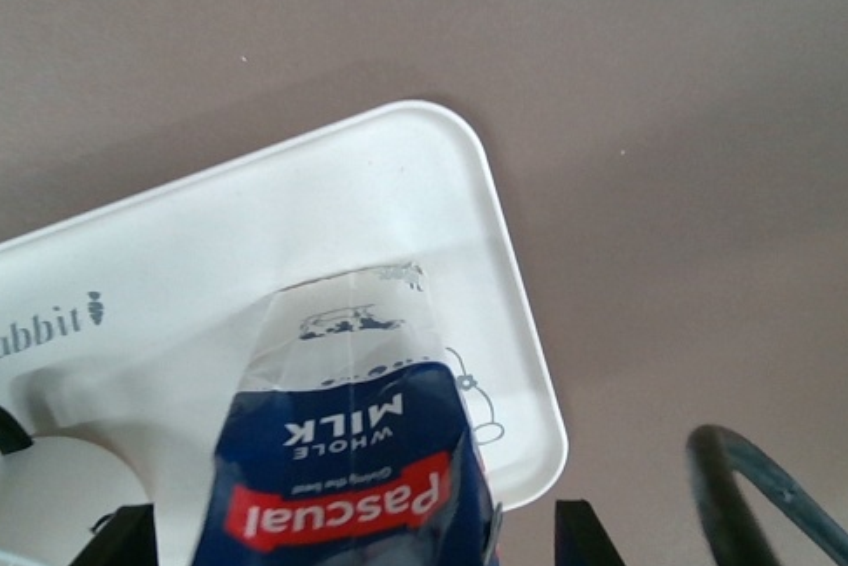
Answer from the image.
- Which lies nearer to the arm's fingertips, the cup at <14, 528> or the milk at <346, 493>?
- The milk
- How far forward of the tool tip is the tray at <363, 194>, along the tool axis?
- About 146 mm
- Follow the gripper's pointing line: does it get within 40 mm of the tray at <363, 194>?
- No
